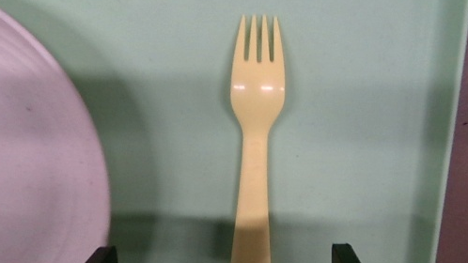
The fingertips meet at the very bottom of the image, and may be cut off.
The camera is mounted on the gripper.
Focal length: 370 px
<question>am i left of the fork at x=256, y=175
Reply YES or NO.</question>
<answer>YES.</answer>
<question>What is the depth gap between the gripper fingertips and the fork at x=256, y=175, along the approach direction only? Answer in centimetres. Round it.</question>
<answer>Approx. 2 cm.</answer>
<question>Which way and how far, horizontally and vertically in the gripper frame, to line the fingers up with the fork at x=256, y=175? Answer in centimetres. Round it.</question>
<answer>1 cm right / 3 cm up.</answer>
